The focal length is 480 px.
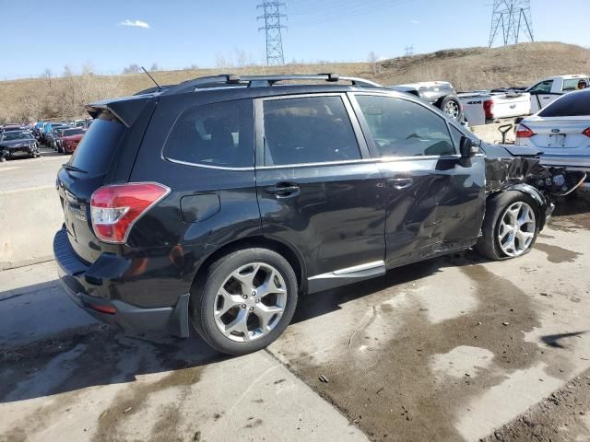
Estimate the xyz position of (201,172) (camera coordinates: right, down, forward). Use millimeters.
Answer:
(-607, -314, 3123)

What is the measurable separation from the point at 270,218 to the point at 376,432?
148cm

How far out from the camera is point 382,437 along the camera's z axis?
2.55 meters

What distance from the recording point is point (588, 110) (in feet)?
22.4

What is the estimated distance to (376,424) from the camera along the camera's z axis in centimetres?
265

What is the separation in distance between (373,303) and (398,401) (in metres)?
1.41

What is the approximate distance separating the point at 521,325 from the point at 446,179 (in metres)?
1.34

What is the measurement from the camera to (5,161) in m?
27.2

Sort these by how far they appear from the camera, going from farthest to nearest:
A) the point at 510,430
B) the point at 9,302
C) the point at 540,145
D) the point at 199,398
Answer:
1. the point at 540,145
2. the point at 9,302
3. the point at 199,398
4. the point at 510,430

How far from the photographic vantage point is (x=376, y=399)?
2875mm

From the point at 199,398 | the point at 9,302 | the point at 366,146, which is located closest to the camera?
the point at 199,398

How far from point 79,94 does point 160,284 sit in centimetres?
7746

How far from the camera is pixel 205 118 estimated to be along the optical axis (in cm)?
324

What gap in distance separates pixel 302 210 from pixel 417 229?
1179mm

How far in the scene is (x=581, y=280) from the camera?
14.7 ft

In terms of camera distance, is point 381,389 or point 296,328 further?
point 296,328

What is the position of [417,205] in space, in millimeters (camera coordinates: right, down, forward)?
(1019, -127, 4020)

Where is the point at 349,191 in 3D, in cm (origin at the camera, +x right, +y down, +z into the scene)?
(41, -23, 362)

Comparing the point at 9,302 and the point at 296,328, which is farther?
the point at 9,302

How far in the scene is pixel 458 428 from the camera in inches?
102

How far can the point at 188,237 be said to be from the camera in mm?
3045

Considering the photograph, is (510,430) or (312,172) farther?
(312,172)

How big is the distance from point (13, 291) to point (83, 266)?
2332 millimetres
